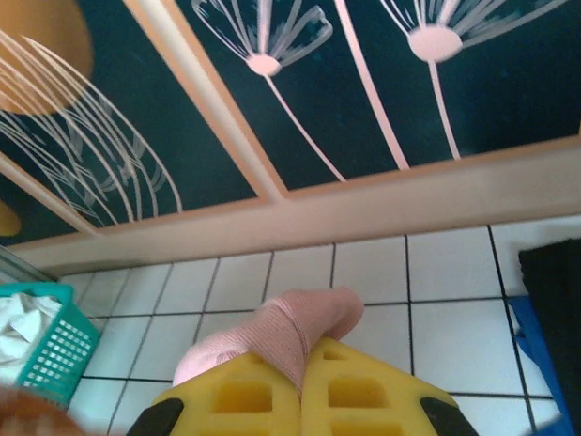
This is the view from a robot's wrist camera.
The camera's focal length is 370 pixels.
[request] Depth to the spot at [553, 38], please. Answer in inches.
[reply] It's roughly 11.4in from the lens.
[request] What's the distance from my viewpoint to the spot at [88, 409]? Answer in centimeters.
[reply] Around 52.5cm.
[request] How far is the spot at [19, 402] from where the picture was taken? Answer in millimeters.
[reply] 225mm or so.
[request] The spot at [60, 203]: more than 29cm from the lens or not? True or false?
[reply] true
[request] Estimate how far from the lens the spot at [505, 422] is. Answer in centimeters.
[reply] About 32.8cm from the camera.
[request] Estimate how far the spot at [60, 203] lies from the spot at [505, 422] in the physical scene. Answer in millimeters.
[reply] They're about 629mm apart.
